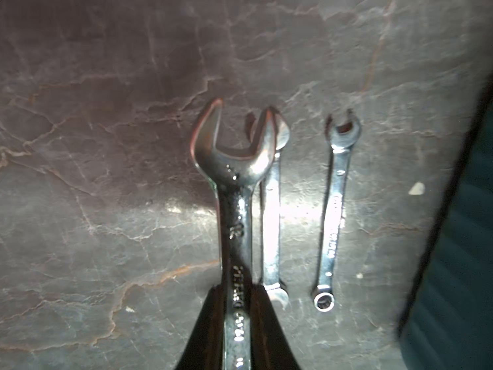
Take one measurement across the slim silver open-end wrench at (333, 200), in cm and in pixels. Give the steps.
Real span ≈ 11.6 cm
Edges: (318, 310), (345, 124)
Span in pixels = √((345 - 318)² + (310 - 124)²) = 188 px
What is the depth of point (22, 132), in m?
0.108
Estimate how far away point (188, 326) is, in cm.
15.4
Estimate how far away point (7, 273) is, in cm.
13.2
